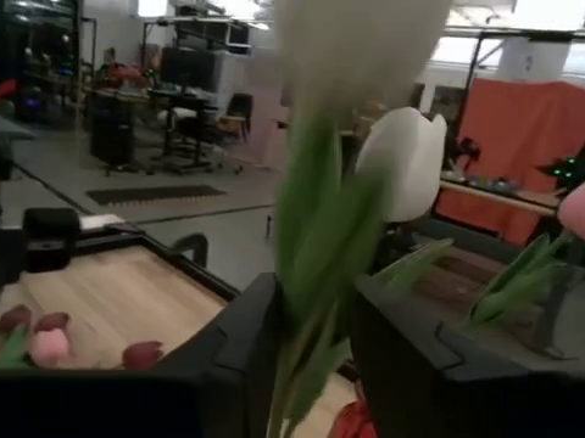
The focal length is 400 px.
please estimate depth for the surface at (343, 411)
0.35 meters

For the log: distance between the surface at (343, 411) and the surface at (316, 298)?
0.30 meters

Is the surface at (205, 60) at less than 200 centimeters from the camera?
No

